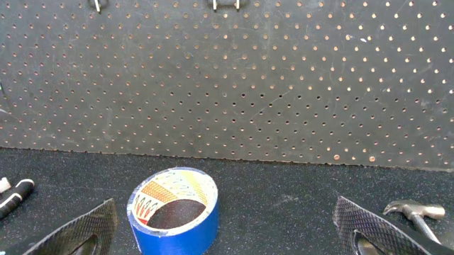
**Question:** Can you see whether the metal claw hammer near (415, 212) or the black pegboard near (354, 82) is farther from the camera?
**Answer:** the black pegboard

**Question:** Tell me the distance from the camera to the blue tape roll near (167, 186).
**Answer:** 11.0 in

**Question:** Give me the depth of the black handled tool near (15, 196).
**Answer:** 11.2 in

